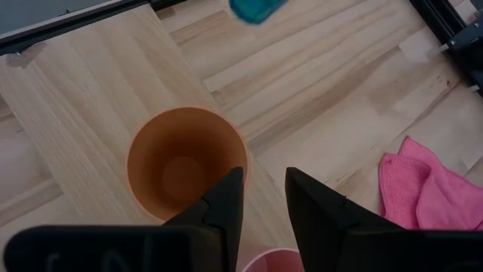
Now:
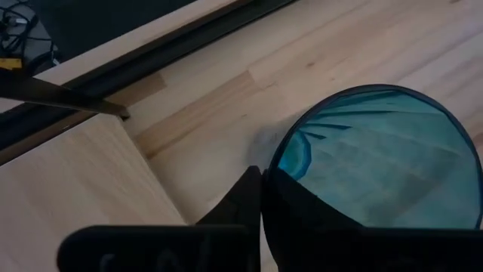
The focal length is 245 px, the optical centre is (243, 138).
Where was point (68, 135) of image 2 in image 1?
[125, 14]
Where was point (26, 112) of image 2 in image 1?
[97, 13]
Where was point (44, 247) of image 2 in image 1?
[108, 71]
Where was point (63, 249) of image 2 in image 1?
on the gripper
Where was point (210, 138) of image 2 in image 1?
[203, 43]
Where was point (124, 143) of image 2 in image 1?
[156, 21]
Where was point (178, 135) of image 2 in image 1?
[183, 40]
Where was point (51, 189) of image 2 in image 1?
[114, 40]
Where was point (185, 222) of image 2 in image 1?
[191, 68]
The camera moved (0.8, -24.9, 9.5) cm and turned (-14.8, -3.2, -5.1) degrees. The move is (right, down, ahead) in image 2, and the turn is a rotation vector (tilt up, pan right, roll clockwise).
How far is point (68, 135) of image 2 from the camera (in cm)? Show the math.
Same point in image 1: (125, 14)
Lens distortion: small
Corrected for the turn = (125, 14) rotated by (14.8, 3.2, 5.1) degrees = (137, -87)
Disparity in y = -87 - 135 = -222 px
Pixels from centre = -87 - 138 = -225 px
Depth = (focal length * move down - pixels from centre * move ahead) / disparity = (245 * (-24.9) - (-225) * 9.5) / (-222) = (-6100.5 - (-2137.5)) / (-222) = -3963 / (-222) = 17.9 cm
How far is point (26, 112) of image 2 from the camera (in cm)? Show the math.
Same point in image 1: (97, 13)
Lens distortion: small
Corrected for the turn = (97, 13) rotated by (14.8, 3.2, 5.1) degrees = (105, -90)
Disparity in y = -90 - 112 = -202 px
Pixels from centre = -90 - 138 = -228 px
Depth = (focal length * move down - pixels from centre * move ahead) / disparity = (245 * (-24.9) - (-228) * 9.5) / (-202) = (-6100.5 - (-2166)) / (-202) = -3934.5 / (-202) = 19.5 cm
